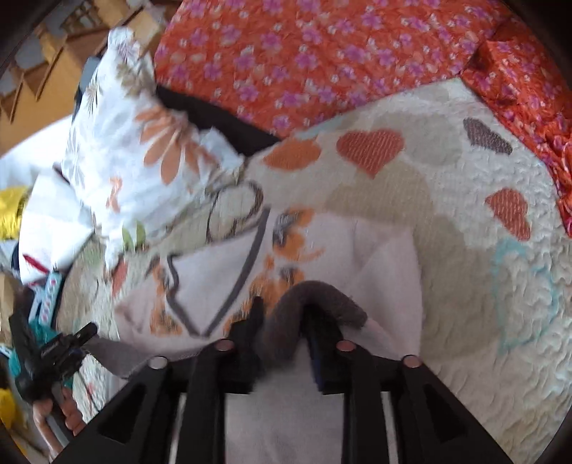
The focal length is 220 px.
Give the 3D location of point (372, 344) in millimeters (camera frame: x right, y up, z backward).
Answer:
(51, -56, -107)

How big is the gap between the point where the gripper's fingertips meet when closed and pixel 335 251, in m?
0.075

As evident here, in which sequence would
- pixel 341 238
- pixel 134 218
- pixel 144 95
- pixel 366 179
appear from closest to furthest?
pixel 341 238
pixel 366 179
pixel 144 95
pixel 134 218

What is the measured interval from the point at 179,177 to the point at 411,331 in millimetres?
361

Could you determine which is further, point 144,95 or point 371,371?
point 144,95

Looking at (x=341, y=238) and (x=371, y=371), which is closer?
(x=371, y=371)

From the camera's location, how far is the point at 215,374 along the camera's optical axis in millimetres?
61

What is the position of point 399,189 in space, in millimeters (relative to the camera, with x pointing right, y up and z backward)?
(114, 54, -186)

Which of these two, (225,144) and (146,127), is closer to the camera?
(146,127)

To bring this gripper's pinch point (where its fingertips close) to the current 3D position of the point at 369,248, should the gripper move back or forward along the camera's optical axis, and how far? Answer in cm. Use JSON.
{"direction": "forward", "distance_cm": 3.4}

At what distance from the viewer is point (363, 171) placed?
0.216 metres

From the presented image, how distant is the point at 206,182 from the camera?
0.340 m

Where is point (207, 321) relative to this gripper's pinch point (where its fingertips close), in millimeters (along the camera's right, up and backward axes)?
(-78, -42, -80)

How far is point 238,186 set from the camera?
0.314 m

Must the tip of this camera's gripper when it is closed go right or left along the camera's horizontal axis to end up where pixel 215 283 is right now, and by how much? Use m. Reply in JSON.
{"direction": "left", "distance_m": 0.074}

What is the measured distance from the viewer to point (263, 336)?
0.275 feet

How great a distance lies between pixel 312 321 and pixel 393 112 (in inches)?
12.16

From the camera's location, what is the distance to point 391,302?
0.383 feet

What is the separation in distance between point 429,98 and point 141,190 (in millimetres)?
504

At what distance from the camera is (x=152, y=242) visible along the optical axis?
37.5 cm

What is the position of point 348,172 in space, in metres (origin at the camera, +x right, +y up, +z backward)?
(0.073, 0.080, -0.225)

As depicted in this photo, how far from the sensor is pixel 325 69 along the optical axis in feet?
0.852

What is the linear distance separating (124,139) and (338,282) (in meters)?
0.381

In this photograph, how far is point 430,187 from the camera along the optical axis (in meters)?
0.171

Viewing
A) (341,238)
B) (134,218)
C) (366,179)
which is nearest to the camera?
(341,238)

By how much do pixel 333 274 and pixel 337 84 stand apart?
313mm

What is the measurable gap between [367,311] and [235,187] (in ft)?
0.857
